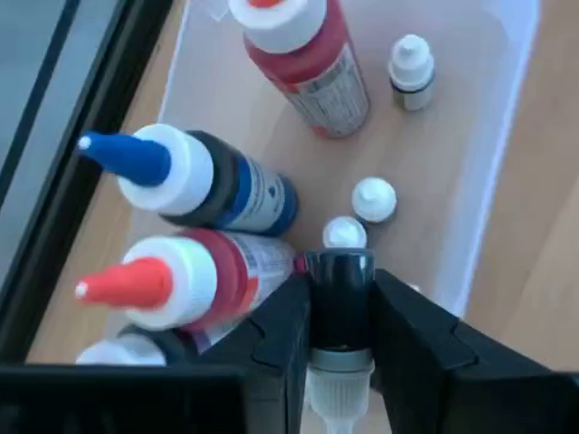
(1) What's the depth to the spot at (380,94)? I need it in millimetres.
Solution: 199 millimetres
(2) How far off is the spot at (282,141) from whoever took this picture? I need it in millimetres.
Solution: 213 millimetres
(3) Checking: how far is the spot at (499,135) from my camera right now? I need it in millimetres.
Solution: 180 millimetres
